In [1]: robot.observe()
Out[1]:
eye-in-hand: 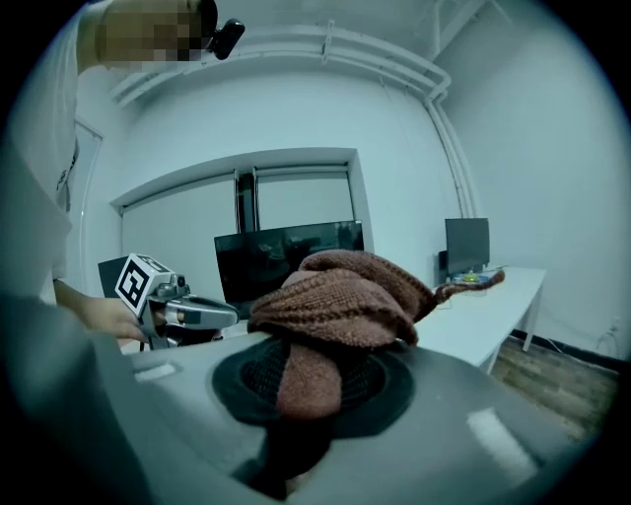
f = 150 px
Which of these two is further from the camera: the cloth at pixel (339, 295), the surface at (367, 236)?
the surface at (367, 236)

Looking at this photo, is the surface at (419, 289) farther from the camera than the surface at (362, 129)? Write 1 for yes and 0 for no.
0

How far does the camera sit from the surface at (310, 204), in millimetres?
approx. 1063 millimetres

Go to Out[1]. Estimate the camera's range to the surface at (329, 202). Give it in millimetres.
approx. 1085 millimetres

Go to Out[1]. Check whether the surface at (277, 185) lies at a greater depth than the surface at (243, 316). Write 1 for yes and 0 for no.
1

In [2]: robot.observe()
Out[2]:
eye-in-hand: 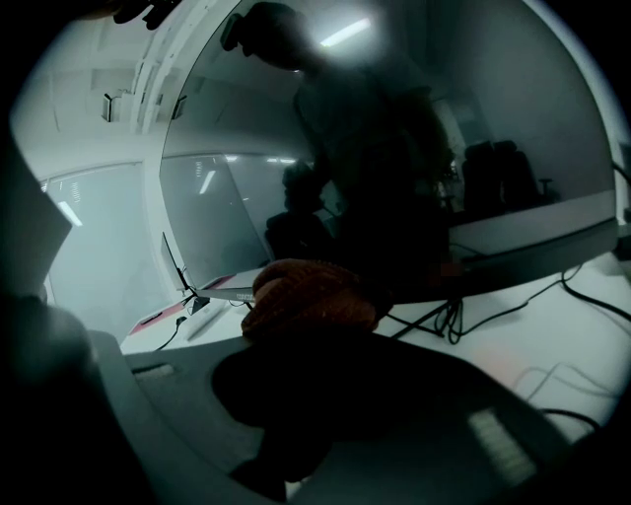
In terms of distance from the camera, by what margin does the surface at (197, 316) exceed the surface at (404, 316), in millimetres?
approx. 162 millimetres

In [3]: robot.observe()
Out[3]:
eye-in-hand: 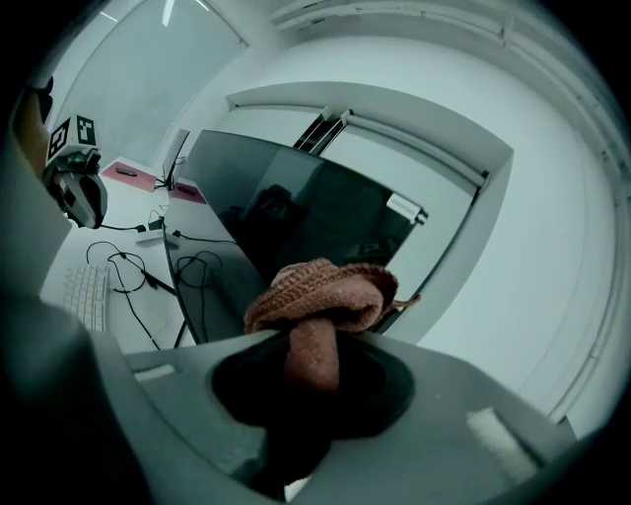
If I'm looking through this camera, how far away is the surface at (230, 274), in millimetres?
approx. 576 millimetres

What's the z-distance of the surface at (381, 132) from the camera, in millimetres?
approx. 565 millimetres

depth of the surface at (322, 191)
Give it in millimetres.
approx. 124 millimetres

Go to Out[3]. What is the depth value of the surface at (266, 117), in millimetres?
approx. 814 millimetres

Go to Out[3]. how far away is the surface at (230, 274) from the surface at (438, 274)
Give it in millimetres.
approx. 795 millimetres

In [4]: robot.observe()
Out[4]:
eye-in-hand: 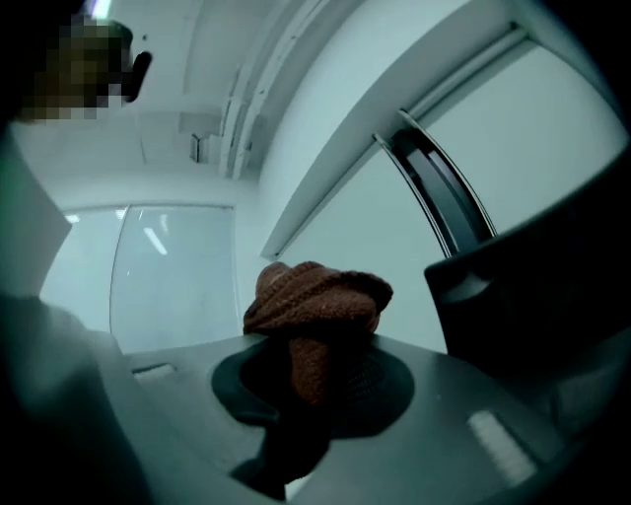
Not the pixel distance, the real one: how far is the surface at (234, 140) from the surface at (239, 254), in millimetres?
approx. 1279 millimetres

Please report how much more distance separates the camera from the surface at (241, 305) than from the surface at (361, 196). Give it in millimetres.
approx. 596 millimetres

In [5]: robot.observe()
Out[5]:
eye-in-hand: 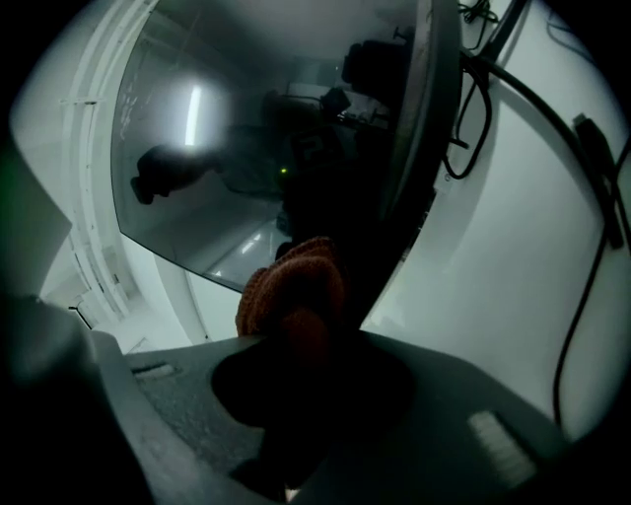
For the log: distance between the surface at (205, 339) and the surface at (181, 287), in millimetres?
approx. 684 millimetres

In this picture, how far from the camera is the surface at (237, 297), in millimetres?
approx. 687 millimetres

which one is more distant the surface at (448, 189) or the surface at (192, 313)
the surface at (192, 313)

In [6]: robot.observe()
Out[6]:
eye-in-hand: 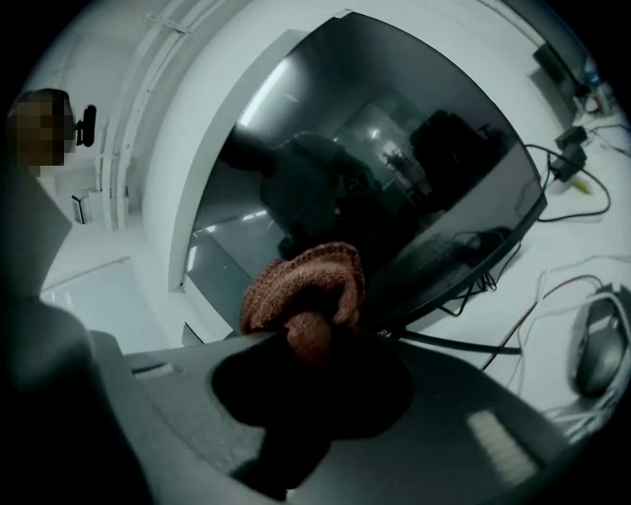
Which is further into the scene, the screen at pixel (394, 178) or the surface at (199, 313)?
the surface at (199, 313)

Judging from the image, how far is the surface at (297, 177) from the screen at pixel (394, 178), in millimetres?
approx. 103 millimetres

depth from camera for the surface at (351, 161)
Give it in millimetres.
approx. 134 millimetres

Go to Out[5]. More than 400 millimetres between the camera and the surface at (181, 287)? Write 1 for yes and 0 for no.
1

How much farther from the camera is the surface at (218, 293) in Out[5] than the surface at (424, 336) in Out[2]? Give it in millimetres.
590 millimetres

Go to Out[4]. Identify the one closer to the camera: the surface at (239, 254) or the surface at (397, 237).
the surface at (397, 237)

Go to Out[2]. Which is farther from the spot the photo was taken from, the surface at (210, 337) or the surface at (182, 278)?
the surface at (182, 278)

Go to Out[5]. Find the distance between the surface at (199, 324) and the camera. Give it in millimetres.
approx. 997 millimetres

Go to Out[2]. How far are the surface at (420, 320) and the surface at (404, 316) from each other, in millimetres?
approx. 23 millimetres

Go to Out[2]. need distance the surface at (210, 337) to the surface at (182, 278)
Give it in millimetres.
approx. 668 millimetres

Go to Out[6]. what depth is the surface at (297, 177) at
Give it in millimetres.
approx. 157 millimetres

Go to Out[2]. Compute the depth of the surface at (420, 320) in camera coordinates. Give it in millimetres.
approx. 160 millimetres

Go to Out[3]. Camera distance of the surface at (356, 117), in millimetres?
approx. 590 millimetres

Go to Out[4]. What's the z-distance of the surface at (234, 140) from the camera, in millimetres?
approx. 1300 millimetres

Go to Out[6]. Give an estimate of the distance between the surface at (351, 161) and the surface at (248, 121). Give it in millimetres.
approx. 150 millimetres

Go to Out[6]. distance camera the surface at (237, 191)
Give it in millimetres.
approx. 188 millimetres

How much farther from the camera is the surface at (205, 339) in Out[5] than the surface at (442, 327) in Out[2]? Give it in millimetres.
956 millimetres

